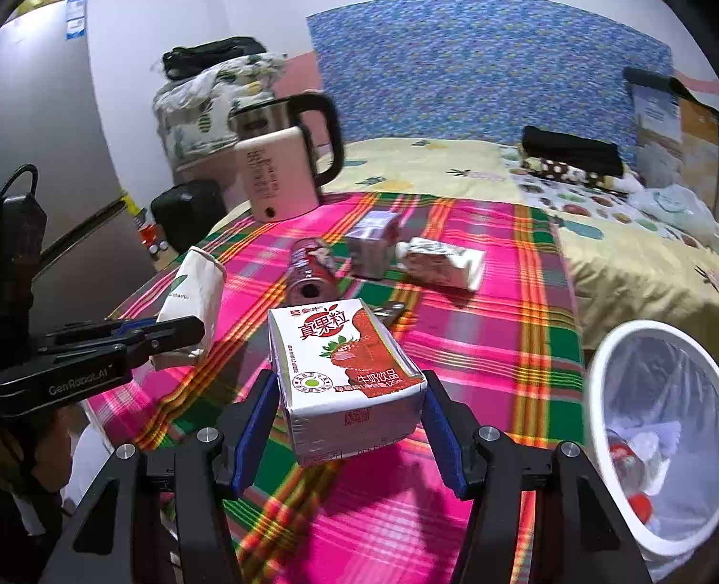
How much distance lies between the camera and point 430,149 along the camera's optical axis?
1.158 meters

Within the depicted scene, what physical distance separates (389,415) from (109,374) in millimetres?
124

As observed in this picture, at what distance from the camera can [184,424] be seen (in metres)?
0.189

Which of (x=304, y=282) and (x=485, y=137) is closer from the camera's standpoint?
(x=304, y=282)

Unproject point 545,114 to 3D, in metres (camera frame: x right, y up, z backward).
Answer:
(0.857, 0.814, -0.963)

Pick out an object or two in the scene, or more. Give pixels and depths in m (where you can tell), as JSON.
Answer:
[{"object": "plaid tablecloth", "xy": [469, 331], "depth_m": 0.241}, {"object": "stiff strawberry milk carton", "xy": [342, 369], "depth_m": 0.106}, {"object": "white bin", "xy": [604, 369]}]

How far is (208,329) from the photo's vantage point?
0.608ft

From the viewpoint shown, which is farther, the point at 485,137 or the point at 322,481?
the point at 485,137

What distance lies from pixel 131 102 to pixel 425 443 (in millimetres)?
1580

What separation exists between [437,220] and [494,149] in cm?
101.8

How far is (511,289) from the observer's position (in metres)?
0.275

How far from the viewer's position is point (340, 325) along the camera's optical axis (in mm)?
132

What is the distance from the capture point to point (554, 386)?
0.181m

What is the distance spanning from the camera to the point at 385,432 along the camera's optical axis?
0.102 metres

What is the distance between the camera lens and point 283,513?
134mm

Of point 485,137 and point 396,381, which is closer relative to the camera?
point 396,381

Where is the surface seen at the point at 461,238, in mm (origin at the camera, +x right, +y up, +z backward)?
(134, 71, -367)

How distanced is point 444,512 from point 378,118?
157.2 cm
